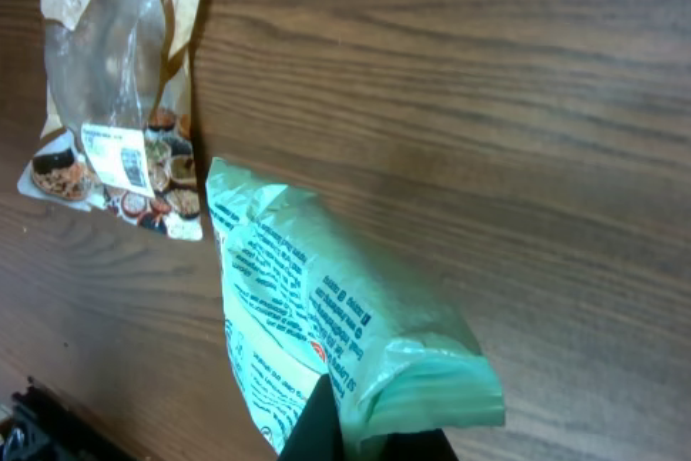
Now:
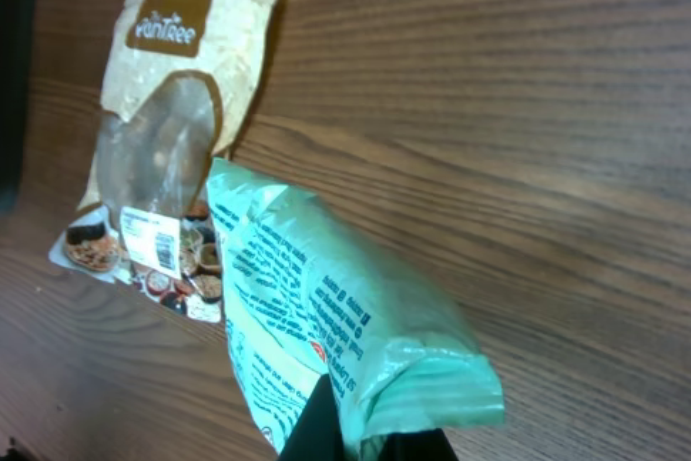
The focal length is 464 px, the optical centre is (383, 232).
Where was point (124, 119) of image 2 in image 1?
[69, 26]
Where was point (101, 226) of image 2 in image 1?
[69, 152]
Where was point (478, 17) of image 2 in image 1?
out of view
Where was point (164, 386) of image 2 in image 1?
[160, 312]
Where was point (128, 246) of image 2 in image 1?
[96, 167]
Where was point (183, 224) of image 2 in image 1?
[147, 136]
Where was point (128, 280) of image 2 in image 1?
[103, 205]
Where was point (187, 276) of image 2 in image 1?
[160, 192]
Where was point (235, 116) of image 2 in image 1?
[187, 8]
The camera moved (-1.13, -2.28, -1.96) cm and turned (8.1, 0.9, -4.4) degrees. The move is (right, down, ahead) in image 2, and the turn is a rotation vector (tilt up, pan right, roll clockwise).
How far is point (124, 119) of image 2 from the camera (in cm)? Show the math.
Match in image 1: (69, 26)
Lens distortion: small
Without the rotation = (69, 26) rotated by (-8.1, -0.9, 4.4) degrees = (89, 76)
Disparity in y = 76 - 119 = -43 px
Pixels from centre = 76 - 232 = -156 px
Depth = (focal length * move down - pixels from centre * move ahead) / disparity = (464 * (-2.28) - (-156) * (-1.96)) / (-43) = (-1057.92 - 305.76) / (-43) = -1363.68 / (-43) = 31.7 cm
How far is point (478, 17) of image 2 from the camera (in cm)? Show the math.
Match in image 1: out of view, so can't triangulate
Estimated depth ~ 22.3 cm
